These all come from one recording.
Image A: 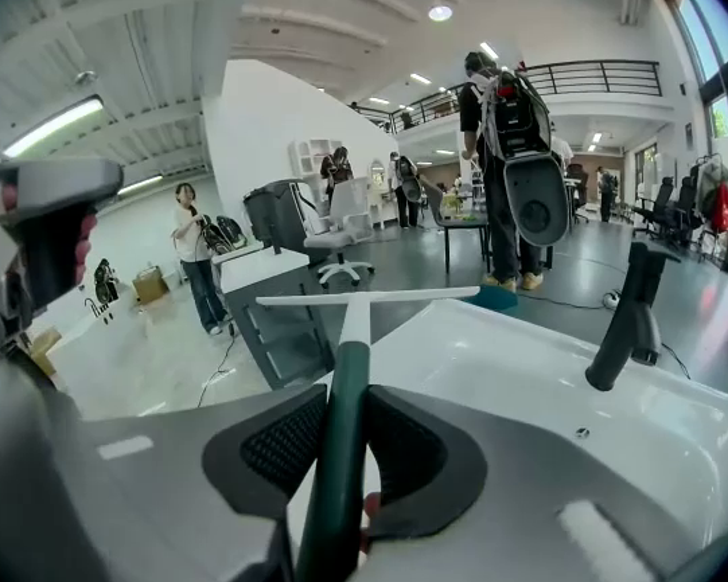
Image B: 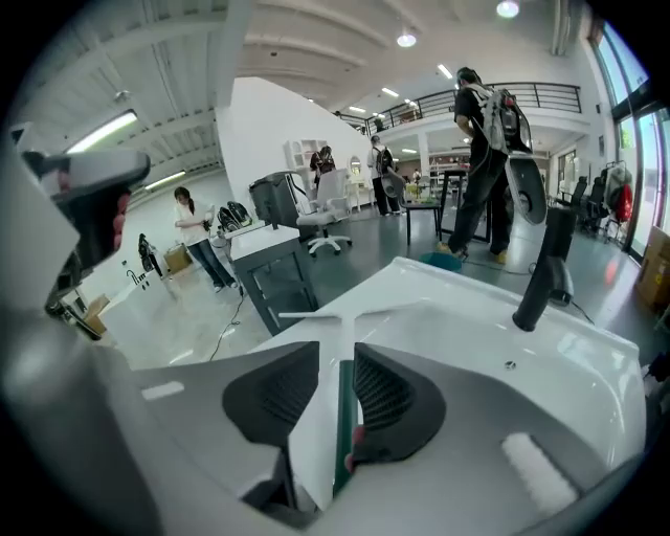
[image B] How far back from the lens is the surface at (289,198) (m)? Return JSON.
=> {"value_m": 2.01}
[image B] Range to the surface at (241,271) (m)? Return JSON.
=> {"value_m": 0.76}
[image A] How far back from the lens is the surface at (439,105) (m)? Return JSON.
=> {"value_m": 4.27}
